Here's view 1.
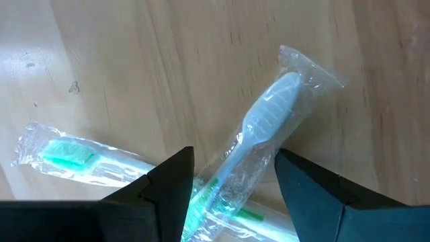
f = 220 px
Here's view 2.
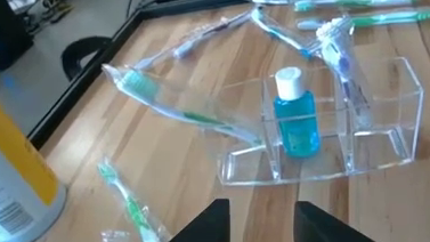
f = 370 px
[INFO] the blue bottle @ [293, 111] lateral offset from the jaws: Right: 4.9 centimeters
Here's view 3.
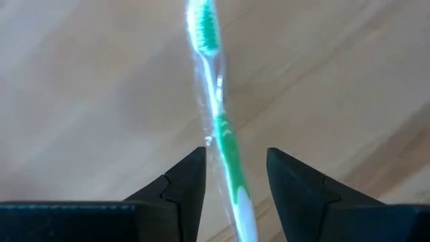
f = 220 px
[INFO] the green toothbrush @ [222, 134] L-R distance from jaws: Left: 0.7 centimeters
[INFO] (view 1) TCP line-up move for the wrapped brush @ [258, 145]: Right: 0.7 centimeters and up: 1.8 centimeters
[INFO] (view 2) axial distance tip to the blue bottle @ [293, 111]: 23.2 centimeters
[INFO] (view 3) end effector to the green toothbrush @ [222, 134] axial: 3.0 centimeters
